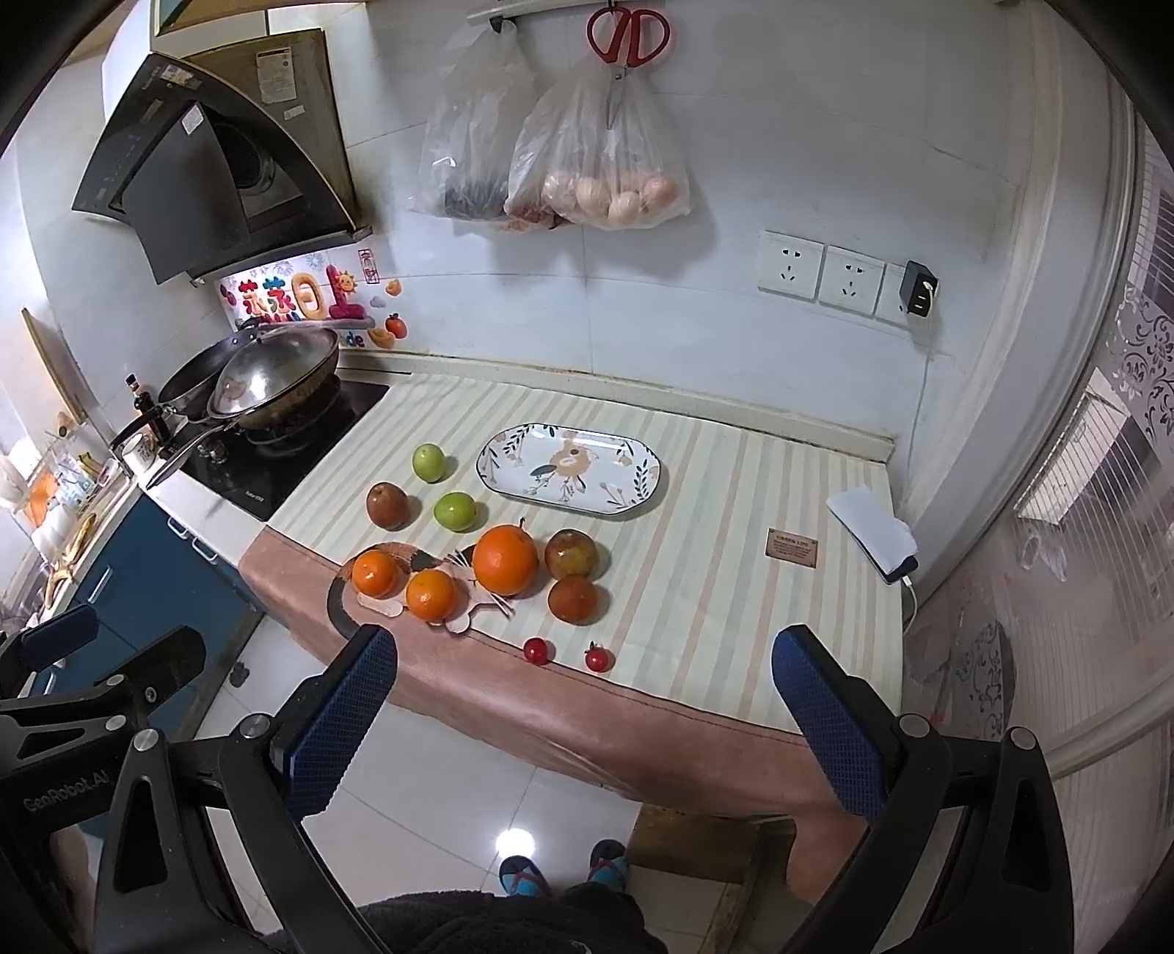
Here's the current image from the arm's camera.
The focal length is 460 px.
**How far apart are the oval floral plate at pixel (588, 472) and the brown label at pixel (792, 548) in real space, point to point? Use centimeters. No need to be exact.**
32

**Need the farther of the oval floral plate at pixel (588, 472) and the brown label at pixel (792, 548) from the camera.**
oval floral plate

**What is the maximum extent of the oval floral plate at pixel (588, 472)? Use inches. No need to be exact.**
11

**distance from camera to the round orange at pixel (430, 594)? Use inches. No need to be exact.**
20

